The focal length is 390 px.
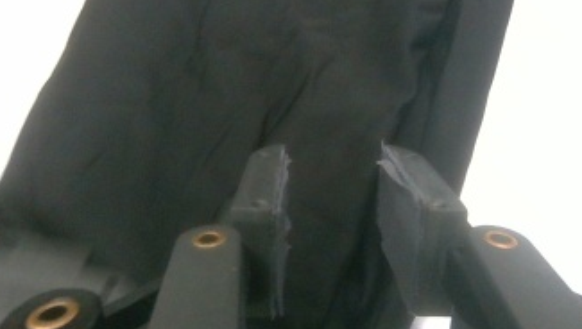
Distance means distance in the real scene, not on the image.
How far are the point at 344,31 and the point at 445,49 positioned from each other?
0.040 metres

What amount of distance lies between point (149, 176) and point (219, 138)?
3.3 centimetres

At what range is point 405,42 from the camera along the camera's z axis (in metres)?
0.141

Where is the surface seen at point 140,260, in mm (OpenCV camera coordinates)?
(-57, 36, 148)

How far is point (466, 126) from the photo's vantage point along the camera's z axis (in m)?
0.125

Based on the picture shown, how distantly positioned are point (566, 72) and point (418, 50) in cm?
5.4

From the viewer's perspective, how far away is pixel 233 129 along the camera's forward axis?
6.01 inches

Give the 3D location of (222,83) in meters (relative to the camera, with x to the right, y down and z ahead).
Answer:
(-0.028, -0.034, 0.159)

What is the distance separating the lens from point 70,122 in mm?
166

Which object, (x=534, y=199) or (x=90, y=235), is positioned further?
(x=90, y=235)

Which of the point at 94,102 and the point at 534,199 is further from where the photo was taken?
the point at 94,102

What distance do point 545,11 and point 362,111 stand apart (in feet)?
0.271

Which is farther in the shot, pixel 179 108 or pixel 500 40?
pixel 179 108

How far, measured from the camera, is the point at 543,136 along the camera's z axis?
0.436 ft

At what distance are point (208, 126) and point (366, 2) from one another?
3.20 inches

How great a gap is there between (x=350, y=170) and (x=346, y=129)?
1.5 centimetres

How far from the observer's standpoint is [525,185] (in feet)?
0.429

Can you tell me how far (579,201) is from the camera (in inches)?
4.92

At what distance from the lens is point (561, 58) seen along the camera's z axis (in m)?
0.138

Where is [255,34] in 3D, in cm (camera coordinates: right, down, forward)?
(-1.5, -5.5, 16.2)

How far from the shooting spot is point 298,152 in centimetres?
14.1
